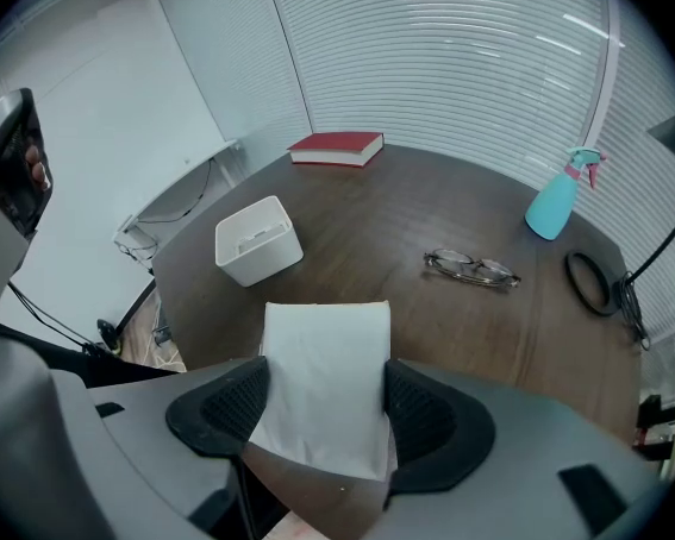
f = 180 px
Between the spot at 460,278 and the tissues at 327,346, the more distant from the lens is the spot at 460,278.
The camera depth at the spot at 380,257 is 28.7 cm.
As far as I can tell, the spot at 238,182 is 164.0 cm from the camera.
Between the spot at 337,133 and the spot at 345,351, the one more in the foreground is the spot at 345,351.
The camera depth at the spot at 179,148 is 104.5 cm.
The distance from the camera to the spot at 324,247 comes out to 31.8 cm.
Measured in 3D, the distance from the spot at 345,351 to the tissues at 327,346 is 0.9 cm.
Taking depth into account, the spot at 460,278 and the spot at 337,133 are 61.4 cm apart.
